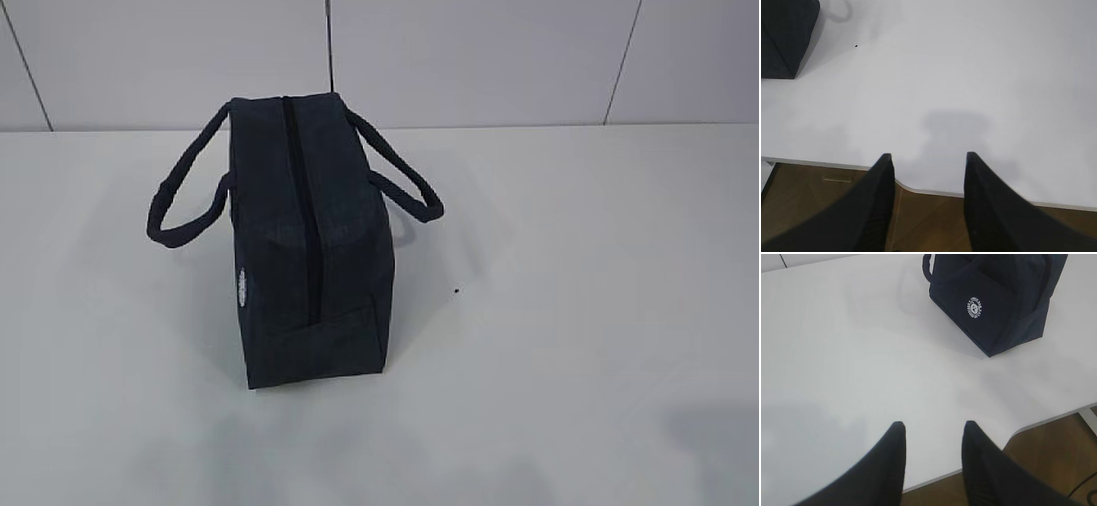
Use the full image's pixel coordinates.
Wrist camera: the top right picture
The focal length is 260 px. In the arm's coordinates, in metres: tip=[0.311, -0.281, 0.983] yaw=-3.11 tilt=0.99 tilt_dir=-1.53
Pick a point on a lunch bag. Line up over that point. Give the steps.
Lunch bag: at (788, 36)
Going straight down, the gripper lands at: (927, 236)
Gap right in the picture: about -0.226 m
Gap up in the picture: about 0.302 m
Picture right, in the arm's axes = (cos(yaw), sin(yaw)) = (cos(-3.11), sin(-3.11)) = (-1.000, -0.032)
Picture up, in the arm's axes = (-sin(yaw), cos(yaw)) = (0.032, -1.000)
Move = gap right * picture right + gap up * picture up = -0.226 * (-1.000, -0.032) + 0.302 * (0.032, -1.000) = (0.236, -0.295) m
Target = tip + move = (0.311, -0.281) + (0.236, -0.295) = (0.547, -0.576) m
Length of the move = sqrt(0.236^2 + (-0.295)^2) = 0.378 m
Lined up before the move (within 0.02 m)? 0.378 >= 0.02, so no
